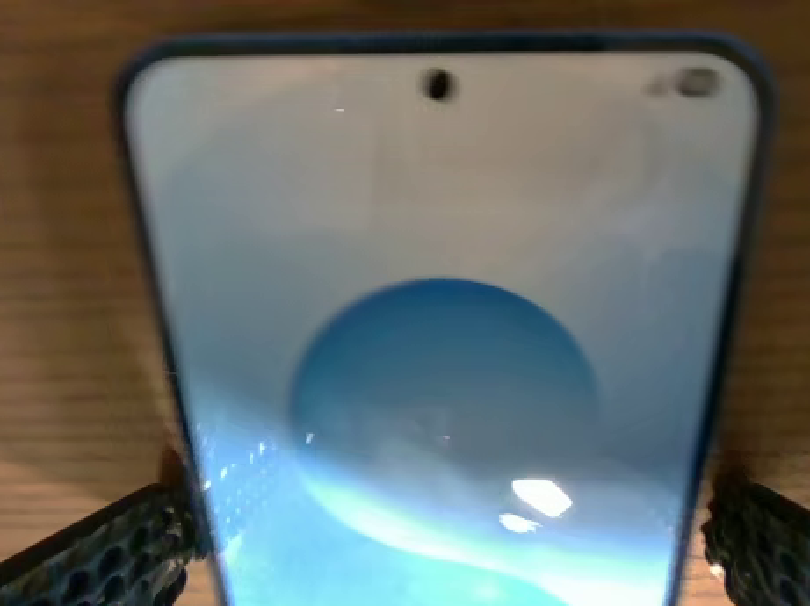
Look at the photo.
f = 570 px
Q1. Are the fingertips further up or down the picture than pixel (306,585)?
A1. In the picture, the fingertips appear further up.

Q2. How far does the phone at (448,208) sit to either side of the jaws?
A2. Best guess: 0.1 centimetres to the right.

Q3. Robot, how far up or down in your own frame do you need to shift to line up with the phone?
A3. Nudge it 5.2 centimetres up.

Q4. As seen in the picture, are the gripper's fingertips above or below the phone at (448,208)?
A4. In the picture, the gripper's fingertips are below the phone at (448,208).

